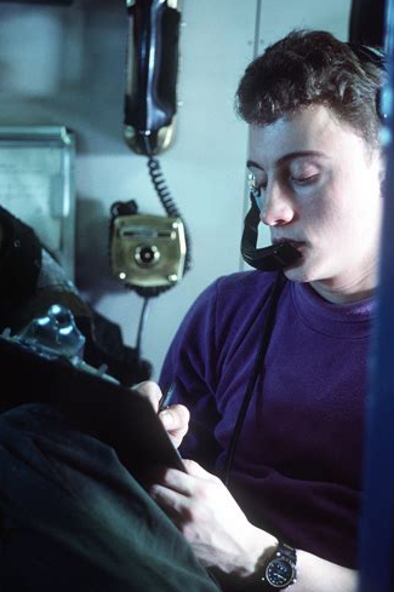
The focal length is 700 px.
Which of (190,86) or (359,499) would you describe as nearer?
(359,499)

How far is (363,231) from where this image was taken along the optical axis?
1003 millimetres

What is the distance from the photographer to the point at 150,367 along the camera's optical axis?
5.49 feet

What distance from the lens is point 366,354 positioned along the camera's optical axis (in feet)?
3.24

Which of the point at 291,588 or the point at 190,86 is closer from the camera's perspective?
the point at 291,588

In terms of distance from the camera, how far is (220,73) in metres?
1.59

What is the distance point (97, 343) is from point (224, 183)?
48 cm

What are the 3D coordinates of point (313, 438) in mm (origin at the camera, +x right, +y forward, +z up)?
(169, 1003, -207)

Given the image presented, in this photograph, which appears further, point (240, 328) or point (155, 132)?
point (155, 132)

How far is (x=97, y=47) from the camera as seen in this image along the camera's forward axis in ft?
5.27

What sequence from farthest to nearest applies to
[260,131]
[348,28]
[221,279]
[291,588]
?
[348,28] → [221,279] → [260,131] → [291,588]

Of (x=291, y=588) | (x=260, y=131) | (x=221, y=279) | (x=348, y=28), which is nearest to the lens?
(x=291, y=588)

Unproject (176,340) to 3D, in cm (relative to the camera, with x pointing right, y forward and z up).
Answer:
(-4, 128, -8)

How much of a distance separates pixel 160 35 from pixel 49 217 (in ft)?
1.54

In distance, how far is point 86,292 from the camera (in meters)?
1.69

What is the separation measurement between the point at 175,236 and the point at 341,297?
611 mm

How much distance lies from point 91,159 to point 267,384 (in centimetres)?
80

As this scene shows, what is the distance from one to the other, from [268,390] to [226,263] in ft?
2.08

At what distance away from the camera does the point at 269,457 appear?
1050 mm

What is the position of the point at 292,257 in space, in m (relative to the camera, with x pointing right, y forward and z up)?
(0.14, 1.02, 0.06)

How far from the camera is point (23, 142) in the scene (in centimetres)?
161

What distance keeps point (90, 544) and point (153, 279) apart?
0.92 meters

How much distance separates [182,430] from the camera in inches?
41.2
